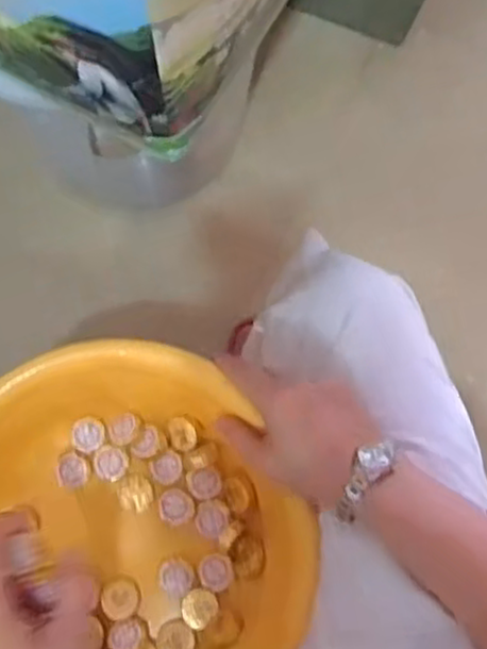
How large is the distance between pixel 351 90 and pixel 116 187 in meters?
0.392

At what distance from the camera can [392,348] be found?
1.989 ft

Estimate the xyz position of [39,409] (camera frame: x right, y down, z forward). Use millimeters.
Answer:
(-159, 66, 605)

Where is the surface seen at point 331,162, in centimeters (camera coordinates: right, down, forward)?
(13.4, -24.9, 119.8)

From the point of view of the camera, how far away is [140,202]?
1.129 meters

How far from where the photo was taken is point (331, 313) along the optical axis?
2.020 feet

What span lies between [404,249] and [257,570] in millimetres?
697

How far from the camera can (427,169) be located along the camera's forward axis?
3.952ft

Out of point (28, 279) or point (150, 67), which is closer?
point (150, 67)

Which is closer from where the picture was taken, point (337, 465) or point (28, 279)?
point (337, 465)

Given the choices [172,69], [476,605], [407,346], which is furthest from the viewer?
[407,346]

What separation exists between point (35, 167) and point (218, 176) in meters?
0.267

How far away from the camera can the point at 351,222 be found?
3.927 ft

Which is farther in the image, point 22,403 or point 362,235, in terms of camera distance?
point 362,235

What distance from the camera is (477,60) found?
1.197 meters

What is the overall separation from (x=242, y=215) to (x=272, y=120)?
0.155 m

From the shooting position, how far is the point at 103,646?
0.603 m

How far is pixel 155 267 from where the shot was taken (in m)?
1.138

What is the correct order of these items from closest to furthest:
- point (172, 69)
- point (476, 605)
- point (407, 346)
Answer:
point (476, 605)
point (172, 69)
point (407, 346)

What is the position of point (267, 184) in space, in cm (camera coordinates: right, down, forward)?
(3.5, -20.9, 116.4)

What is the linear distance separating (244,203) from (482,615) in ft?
2.495

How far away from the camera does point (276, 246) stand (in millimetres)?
1161

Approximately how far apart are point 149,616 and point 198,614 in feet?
0.126
